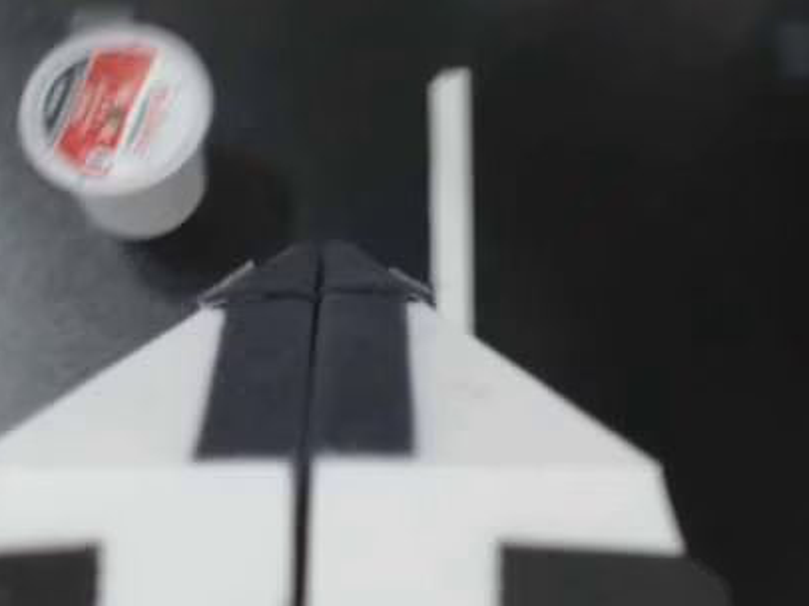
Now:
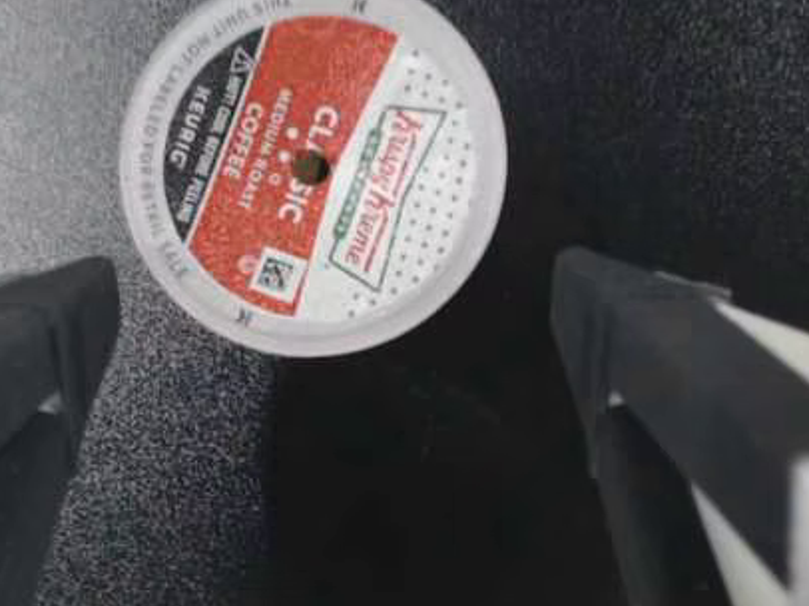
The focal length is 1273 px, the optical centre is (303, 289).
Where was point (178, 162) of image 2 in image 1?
[49, 117]
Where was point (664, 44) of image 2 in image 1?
[315, 94]
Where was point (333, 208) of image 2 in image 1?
[128, 130]
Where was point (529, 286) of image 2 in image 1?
[249, 216]
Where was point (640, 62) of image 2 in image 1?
[304, 103]
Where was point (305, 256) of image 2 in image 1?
[114, 151]
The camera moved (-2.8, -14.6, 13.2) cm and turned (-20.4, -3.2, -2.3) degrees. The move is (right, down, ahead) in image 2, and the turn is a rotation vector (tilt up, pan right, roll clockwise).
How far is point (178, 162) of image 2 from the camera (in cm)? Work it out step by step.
In image 1: (49, 117)
Lens distortion: small
Corrected for the turn = (49, 117) rotated by (20.4, 3.2, 2.3) degrees = (114, -396)
Shift in y = -396 - 162 = -558 px
Pixels from centre = -396 - 289 = -685 px
Depth = (focal length × move down - pixels from centre × move ahead) / shift = (1273 × (-14.6) - (-685) × 13.2) / (-558) = (-18585.8 - (-9042)) / (-558) = -9543.8 / (-558) = 17.1 cm
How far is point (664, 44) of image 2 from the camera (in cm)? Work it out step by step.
In image 1: (315, 94)
Lens distortion: small
Corrected for the turn = (315, 94) rotated by (20.4, 3.2, 2.3) degrees = (412, -419)
Shift in y = -419 - 44 = -463 px
Pixels from centre = -419 - 289 = -708 px
Depth = (focal length × move down - pixels from centre × move ahead) / shift = (1273 × (-14.6) - (-708) × 13.2) / (-463) = (-18585.8 - (-9345.6)) / (-463) = -9240.2 / (-463) = 20.0 cm
